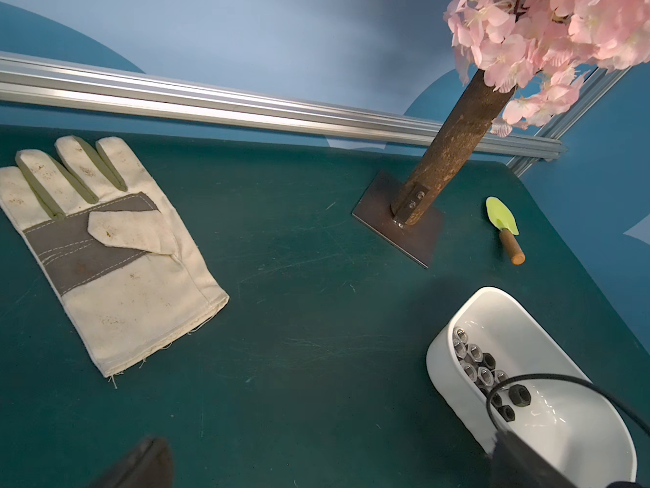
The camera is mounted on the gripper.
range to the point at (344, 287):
0.409 metres
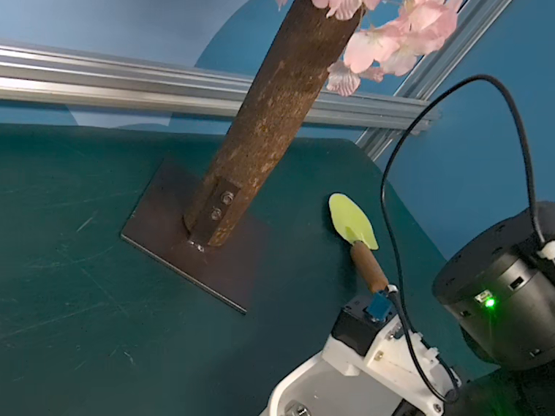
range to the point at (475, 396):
0.317 metres
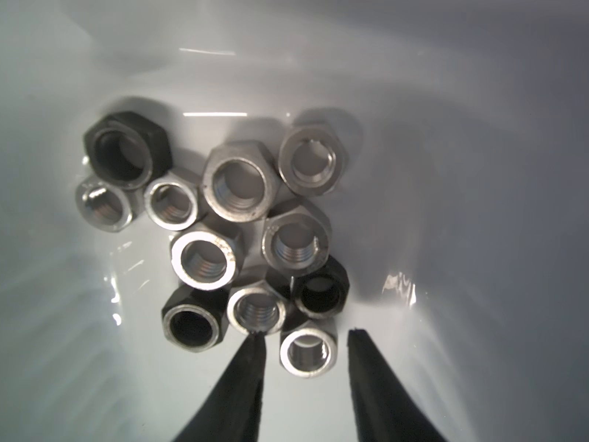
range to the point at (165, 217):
0.087 metres
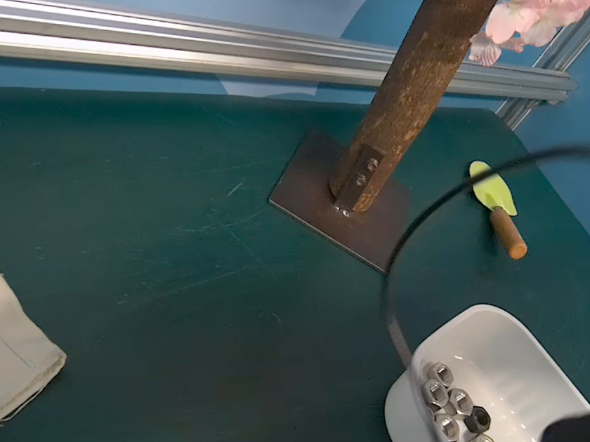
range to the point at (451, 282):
0.485 metres
